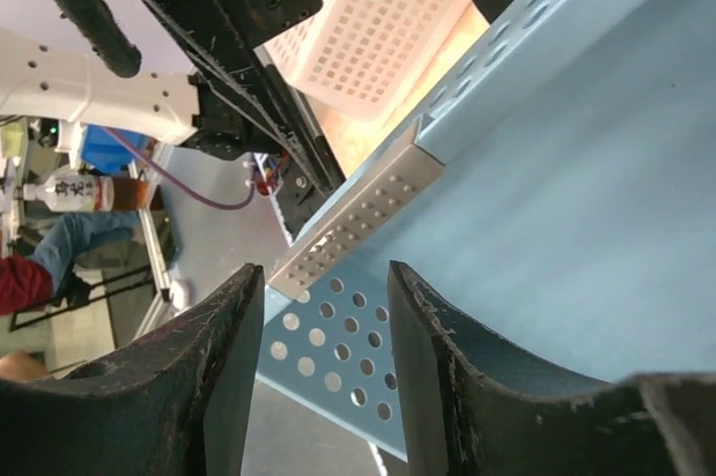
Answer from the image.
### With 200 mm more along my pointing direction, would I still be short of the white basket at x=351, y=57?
Yes

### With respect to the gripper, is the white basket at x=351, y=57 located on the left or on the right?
Looks like right.

